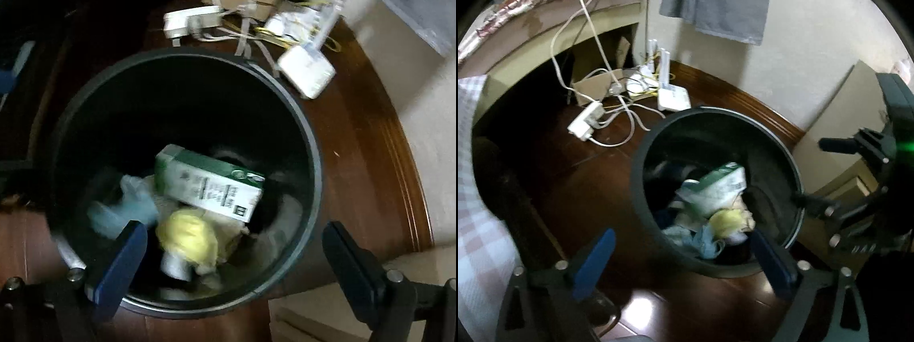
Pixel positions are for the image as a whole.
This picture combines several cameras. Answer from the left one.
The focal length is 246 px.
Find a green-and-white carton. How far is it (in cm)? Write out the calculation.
Pixel: (209, 183)
Edges: (155, 165), (259, 200)
Span in the image = √((259 - 155)² + (200 - 165)²) = 110 px
Real span ≈ 13.1 cm
Depth = focal length × real span / span in the image = 246 × 13.1 / 110 = 29.3 cm
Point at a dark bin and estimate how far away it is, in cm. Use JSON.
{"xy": [311, 137], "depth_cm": 20.9}
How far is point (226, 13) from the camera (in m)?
0.597
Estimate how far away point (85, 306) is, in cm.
5.7
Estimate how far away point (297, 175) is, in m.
0.228
